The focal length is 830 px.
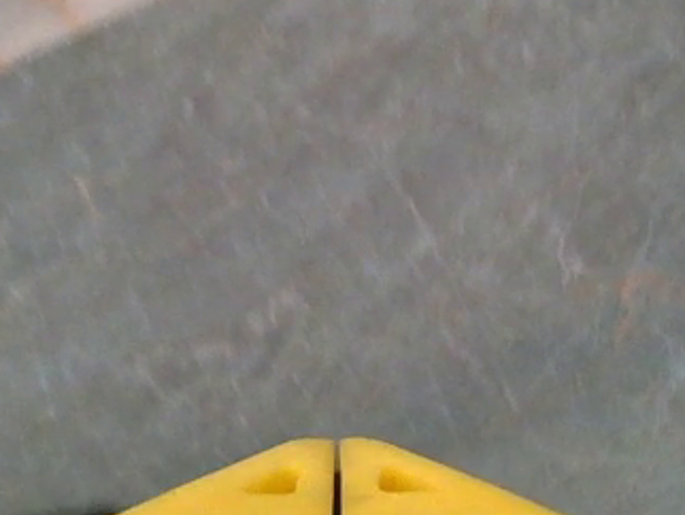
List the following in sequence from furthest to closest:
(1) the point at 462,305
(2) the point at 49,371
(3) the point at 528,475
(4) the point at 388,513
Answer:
(2) the point at 49,371 → (1) the point at 462,305 → (3) the point at 528,475 → (4) the point at 388,513

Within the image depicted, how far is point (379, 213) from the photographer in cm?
36.6

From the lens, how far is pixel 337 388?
0.342 m

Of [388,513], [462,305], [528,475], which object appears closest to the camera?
[388,513]

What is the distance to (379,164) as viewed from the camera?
1.234ft

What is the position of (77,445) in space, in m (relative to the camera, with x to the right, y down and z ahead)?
(-0.114, 0.080, 0.367)

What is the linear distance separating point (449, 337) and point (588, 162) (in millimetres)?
94

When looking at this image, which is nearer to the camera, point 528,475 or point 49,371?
point 528,475

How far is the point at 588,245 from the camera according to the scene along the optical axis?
1.091 feet

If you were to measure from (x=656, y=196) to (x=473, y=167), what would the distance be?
76 millimetres

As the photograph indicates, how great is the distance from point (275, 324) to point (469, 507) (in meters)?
0.288

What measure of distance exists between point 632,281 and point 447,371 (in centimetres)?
7.9

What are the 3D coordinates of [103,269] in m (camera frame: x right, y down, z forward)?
(-0.114, 0.005, 0.400)

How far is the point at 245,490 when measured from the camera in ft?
0.263

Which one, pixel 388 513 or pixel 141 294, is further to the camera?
pixel 141 294

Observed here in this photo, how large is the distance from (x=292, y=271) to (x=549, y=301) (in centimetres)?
11.1

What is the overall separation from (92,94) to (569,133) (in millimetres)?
255

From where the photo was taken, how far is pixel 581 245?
1.093ft

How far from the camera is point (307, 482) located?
8.2 cm

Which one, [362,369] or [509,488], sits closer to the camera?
[509,488]

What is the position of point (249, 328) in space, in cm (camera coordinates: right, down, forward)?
(-4.0, 3.0, 36.4)

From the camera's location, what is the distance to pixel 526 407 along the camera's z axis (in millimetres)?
317

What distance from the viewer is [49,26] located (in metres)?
0.481
